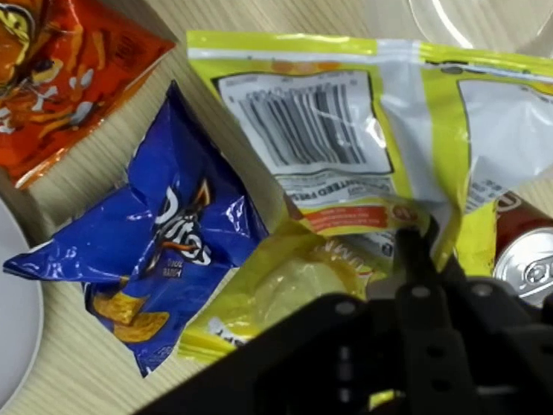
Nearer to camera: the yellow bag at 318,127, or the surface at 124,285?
The yellow bag at 318,127
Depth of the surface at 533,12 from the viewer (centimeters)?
33.0 cm
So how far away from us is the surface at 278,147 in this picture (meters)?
0.146 m
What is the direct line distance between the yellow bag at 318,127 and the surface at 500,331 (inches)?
2.6 in
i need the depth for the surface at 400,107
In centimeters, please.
12.9 cm
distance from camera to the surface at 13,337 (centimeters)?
36.3 cm
